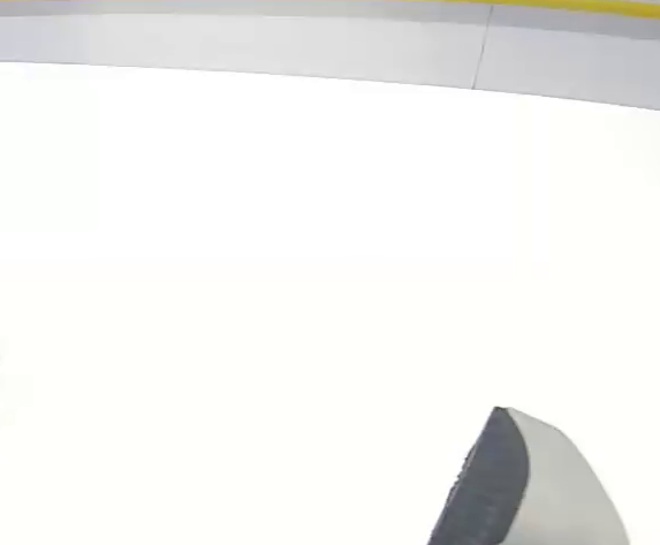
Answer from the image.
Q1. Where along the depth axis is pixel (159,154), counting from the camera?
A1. ~45.4 centimetres.

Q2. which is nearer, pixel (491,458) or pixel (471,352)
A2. Pixel (491,458).

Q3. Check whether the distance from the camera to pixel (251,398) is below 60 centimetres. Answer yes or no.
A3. Yes.

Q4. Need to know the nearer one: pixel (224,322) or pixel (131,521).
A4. Pixel (131,521).

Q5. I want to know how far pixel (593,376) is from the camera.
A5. ~31.8 centimetres.

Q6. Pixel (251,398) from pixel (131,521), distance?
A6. ~9.2 centimetres.

